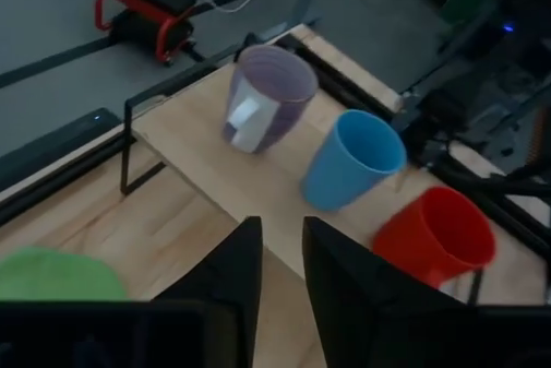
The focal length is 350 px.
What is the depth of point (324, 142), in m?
0.36
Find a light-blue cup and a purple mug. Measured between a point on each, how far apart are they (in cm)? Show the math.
Light-blue cup: at (354, 159), depth ≈ 32.3 cm
Purple mug: at (274, 85), depth ≈ 35.4 cm
Gap across the image ≈ 10.4 cm
Depth gap = 35.4 - 32.3 = 3.1 cm
Total distance = sqrt(gap across the image^2 + depth gap^2) = sqrt(10.4^2 + 3.1^2) = 10.9 cm
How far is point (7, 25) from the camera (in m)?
1.70
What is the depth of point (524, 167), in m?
0.77
